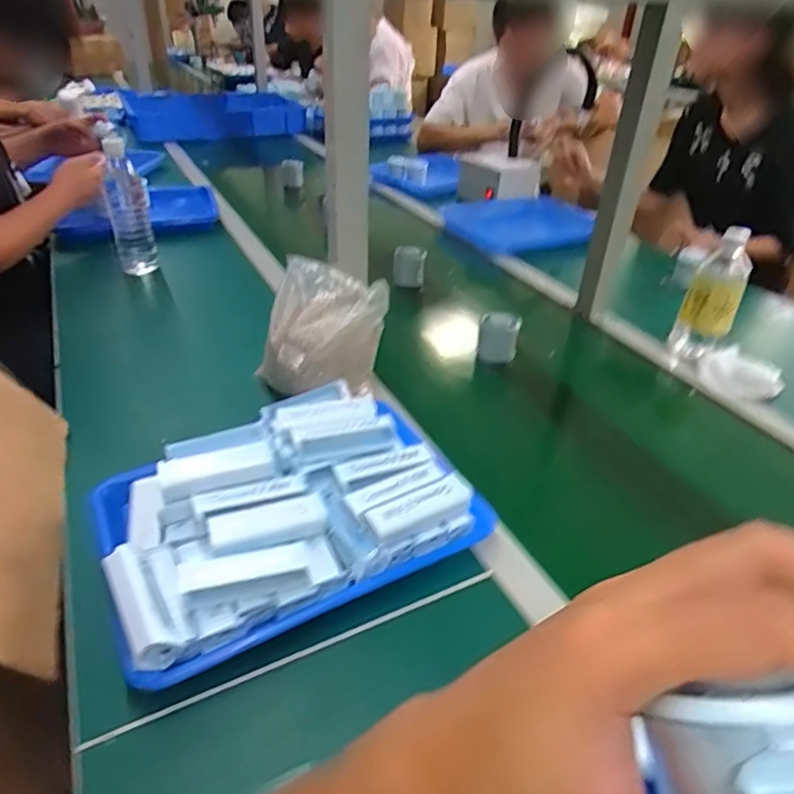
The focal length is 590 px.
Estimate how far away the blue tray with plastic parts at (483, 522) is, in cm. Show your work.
Endpoints: (122, 676), (490, 503)
Actual size ≈ 38.7 cm
Size in pixels = sqrt((490 - 122)^2 + (676 - 503)^2) = 407 px
Depth = focal length * actual size / size in pixels = 590 * 38.7 / 407 = 56.1 cm
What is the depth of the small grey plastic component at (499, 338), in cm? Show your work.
Endpoints: (499, 311), (499, 365)
Actual size ≈ 8.0 cm
Size in pixels = 365 - 311 = 54 px
Depth = focal length * actual size / size in pixels = 590 * 8.0 / 54 = 87.4 cm
